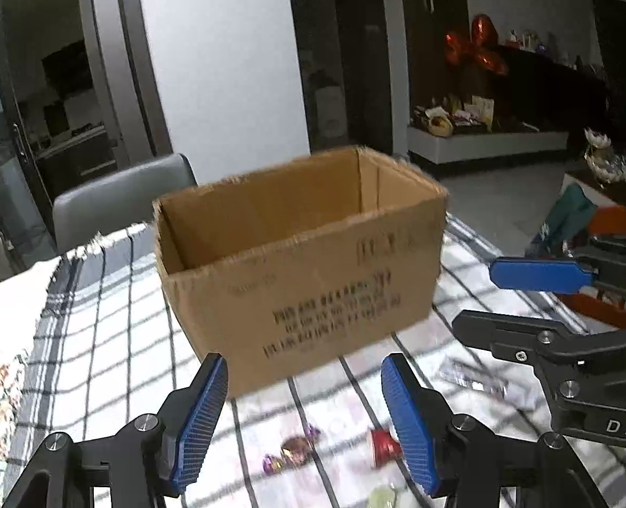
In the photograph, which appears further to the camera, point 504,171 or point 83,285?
point 504,171

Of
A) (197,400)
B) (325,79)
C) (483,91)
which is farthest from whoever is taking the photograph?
(325,79)

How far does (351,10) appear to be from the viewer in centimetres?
251.4

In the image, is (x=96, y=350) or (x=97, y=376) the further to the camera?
(x=96, y=350)

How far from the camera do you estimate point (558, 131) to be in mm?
2432

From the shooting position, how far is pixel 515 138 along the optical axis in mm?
2287

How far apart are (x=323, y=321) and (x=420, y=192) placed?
5.76 inches

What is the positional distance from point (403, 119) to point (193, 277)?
263.1cm

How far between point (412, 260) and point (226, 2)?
1305 millimetres

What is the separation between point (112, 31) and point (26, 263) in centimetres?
125.7

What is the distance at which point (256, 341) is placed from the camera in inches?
9.64

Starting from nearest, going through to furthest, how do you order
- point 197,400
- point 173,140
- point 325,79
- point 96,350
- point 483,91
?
point 197,400 < point 96,350 < point 173,140 < point 483,91 < point 325,79

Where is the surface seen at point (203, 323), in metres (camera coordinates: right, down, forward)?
(-0.075, 0.047, 0.214)

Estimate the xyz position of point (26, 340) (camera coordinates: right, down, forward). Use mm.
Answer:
(-455, 128, 359)

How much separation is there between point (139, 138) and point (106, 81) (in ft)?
1.191

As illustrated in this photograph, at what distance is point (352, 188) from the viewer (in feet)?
1.250

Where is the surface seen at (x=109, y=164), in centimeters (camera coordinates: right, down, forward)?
(-197.1, -91.4, 267.8)

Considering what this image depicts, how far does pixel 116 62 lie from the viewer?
1.056 meters

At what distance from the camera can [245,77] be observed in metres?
1.190

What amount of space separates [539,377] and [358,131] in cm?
350.8

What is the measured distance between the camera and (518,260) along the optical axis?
14.9cm

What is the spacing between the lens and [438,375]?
10.86 inches

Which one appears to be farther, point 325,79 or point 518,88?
point 325,79
